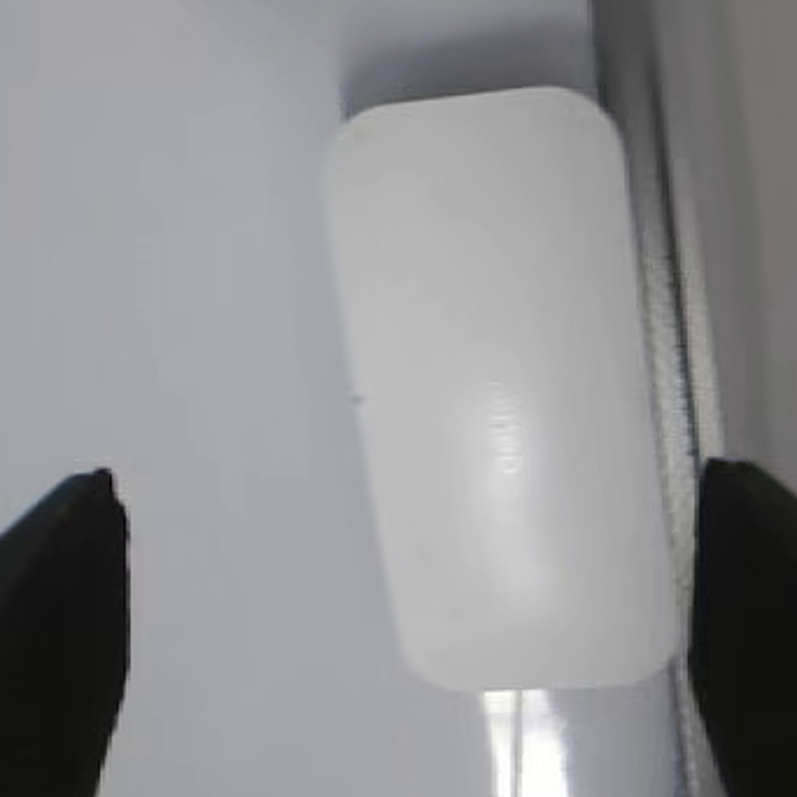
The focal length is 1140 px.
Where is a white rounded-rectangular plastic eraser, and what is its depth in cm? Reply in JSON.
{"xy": [481, 217], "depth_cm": 24.5}
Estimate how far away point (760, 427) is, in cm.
26.5
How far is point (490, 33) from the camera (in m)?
0.247
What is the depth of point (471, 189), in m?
0.244
